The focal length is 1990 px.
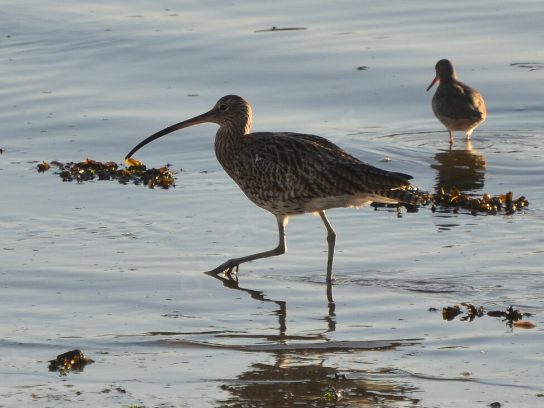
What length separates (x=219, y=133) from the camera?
17344mm

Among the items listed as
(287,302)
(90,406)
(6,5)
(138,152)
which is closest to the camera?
(90,406)

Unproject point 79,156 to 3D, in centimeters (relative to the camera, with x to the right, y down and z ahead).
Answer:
(-215, -53, 2216)

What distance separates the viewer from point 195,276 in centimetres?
1514

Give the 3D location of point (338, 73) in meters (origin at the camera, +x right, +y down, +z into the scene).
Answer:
(0.98, -1.91, 29.08)

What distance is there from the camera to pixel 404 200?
15.0m

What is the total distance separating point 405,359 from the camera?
11.7 m

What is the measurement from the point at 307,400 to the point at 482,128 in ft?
53.0

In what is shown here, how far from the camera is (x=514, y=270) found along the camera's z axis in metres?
14.9

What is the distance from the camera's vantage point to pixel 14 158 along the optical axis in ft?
71.2

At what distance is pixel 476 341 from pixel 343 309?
1.74 metres

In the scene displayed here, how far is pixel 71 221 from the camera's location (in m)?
17.5

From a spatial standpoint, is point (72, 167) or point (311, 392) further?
point (72, 167)

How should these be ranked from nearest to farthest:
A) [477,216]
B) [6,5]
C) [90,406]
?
[90,406] < [477,216] < [6,5]

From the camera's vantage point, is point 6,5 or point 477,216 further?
point 6,5

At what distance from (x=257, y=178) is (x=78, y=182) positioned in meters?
4.57

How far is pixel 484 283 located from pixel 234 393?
4.10 meters

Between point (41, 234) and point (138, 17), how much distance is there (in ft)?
62.0

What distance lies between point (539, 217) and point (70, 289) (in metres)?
5.33

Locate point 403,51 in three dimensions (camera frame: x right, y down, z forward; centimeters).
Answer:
(205, -238, 3095)

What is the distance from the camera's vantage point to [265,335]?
12.8 m

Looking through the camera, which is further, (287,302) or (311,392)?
(287,302)

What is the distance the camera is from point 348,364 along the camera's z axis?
11617 mm
